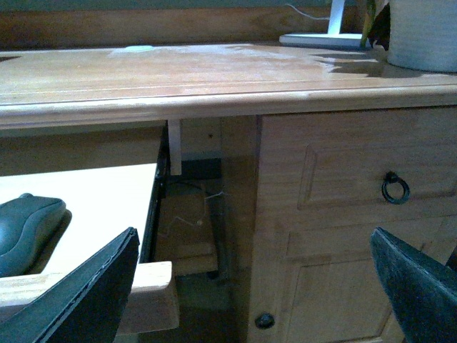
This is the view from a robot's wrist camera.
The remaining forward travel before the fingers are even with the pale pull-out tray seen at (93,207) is 13.9 centimeters.
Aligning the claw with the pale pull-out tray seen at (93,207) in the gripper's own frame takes 13.5 centimeters left and 9.0 centimeters down.
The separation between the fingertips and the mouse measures 18.8 centimeters.
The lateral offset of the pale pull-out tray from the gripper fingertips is 13.5 centimeters left.
